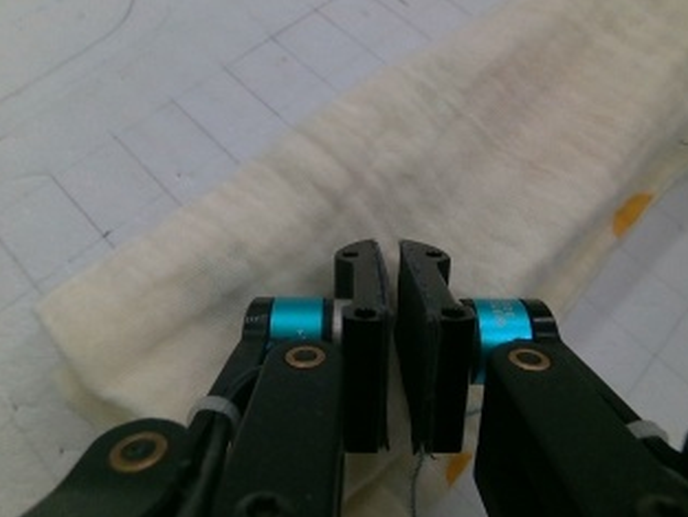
the surface at <253, 25> → the surface at <361, 456> length ... 13.6 centimetres
farther of the surface at <440, 218> and the surface at <34, 78> ... the surface at <34, 78>
the surface at <253, 25> z distance from camera ... 15.6 centimetres
the surface at <361, 456> z-depth ... 8.6 centimetres
the surface at <271, 291> camera range ... 10.2 centimetres
sensor-to-surface at <673, 304> distance ... 12.7 centimetres
the surface at <678, 359> depth value ... 12.1 centimetres
